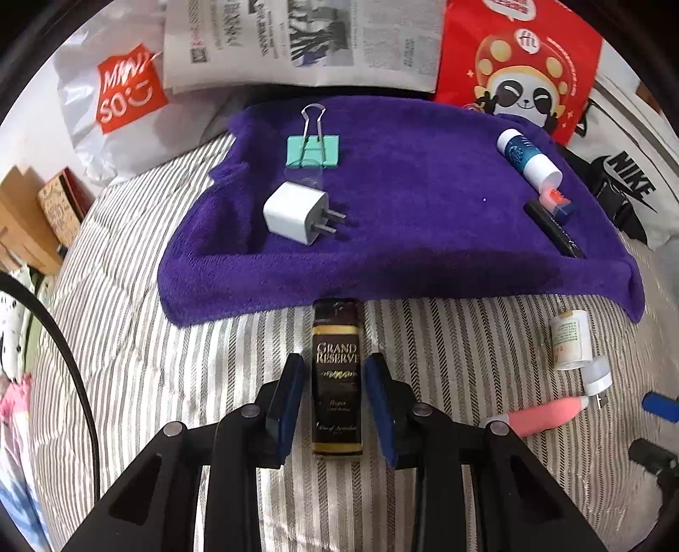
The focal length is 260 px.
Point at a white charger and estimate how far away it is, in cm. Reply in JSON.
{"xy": [298, 213], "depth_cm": 13.5}
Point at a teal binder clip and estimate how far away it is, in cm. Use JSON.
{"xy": [305, 152], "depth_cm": 18.6}
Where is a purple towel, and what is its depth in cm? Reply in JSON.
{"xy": [427, 194], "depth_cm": 17.5}
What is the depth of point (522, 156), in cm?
17.9
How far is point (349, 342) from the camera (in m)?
0.12
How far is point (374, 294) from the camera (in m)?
0.13
